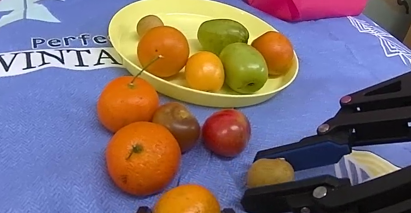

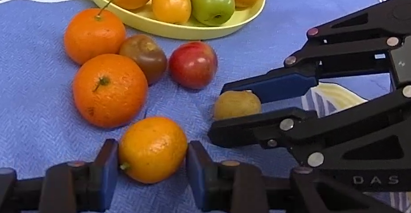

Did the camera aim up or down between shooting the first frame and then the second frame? down
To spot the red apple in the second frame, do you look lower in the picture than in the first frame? no
